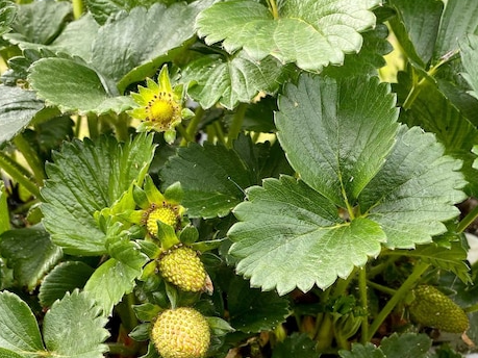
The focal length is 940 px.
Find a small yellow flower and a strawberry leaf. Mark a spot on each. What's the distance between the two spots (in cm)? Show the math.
Small yellow flower: at (159, 106), depth ≈ 39.5 cm
Strawberry leaf: at (343, 187), depth ≈ 39.5 cm
Difference across the image ≈ 8.4 cm
Depth difference = 39.5 - 39.5 = 0.0 cm
Distance = √(difference across the image² + depth difference²) = √(8.4² + 0.0²) = 8.4 cm
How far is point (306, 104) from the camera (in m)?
0.39
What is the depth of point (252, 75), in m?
0.40
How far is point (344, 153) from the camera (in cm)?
39.4
